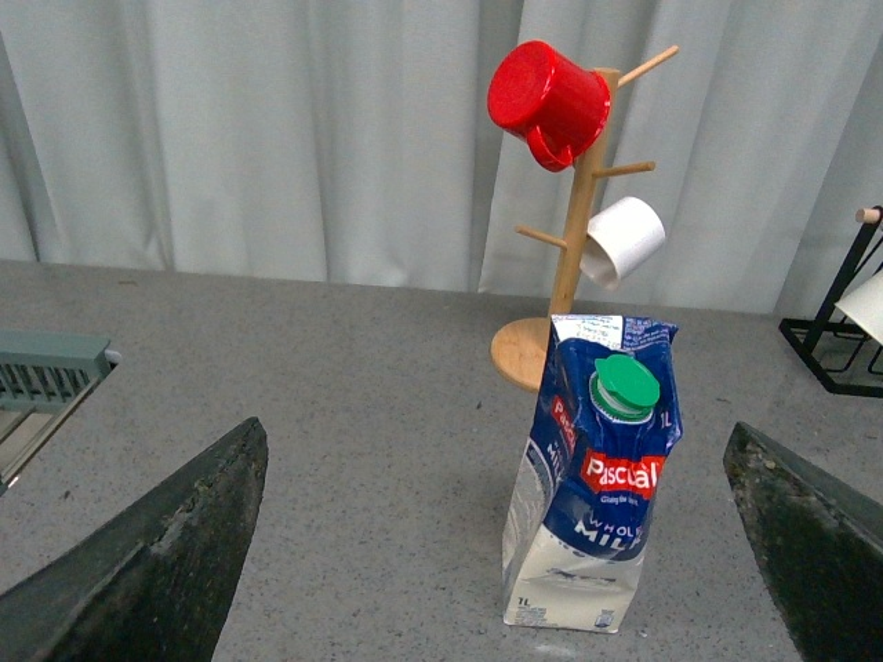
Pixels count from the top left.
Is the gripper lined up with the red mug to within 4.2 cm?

no

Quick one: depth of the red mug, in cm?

around 39.1 cm

